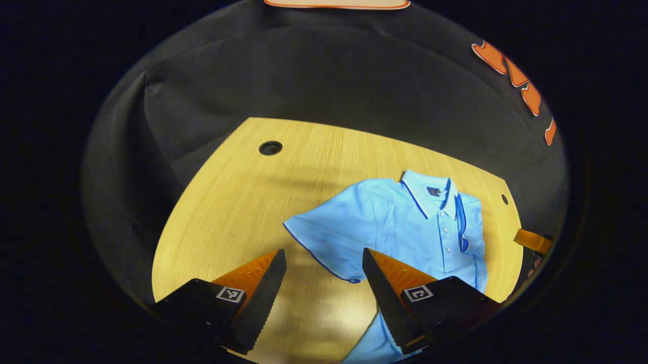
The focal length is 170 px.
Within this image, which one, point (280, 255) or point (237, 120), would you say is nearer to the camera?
point (280, 255)

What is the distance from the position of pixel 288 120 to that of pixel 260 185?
0.253 m

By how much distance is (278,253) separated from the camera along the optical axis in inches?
5.60

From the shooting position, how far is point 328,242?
229mm

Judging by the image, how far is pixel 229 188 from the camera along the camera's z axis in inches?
10.77

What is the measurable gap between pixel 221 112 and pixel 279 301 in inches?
20.36

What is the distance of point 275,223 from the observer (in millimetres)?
242

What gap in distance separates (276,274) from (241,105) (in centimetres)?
46.0

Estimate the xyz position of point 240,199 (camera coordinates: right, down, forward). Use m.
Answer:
(-0.149, 0.028, 0.261)

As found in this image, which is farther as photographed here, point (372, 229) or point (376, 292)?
point (372, 229)

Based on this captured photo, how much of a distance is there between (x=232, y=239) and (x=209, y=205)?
9.1 cm

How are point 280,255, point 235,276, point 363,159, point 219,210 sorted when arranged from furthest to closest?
point 363,159, point 219,210, point 280,255, point 235,276

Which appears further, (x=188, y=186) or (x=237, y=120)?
(x=237, y=120)

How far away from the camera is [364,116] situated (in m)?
0.366

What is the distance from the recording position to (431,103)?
269 mm

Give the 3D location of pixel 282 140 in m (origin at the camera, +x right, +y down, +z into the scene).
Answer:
(-0.101, -0.127, 0.371)

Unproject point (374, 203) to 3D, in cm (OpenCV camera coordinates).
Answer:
(9.1, 3.5, 27.7)

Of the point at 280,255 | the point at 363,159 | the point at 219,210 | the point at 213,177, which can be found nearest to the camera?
the point at 280,255

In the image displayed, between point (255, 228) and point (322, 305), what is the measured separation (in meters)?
0.168

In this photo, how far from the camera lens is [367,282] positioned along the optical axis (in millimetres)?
191

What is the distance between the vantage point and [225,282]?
0.076 m

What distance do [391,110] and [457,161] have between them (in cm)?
31.6

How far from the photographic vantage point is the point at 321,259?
0.211m
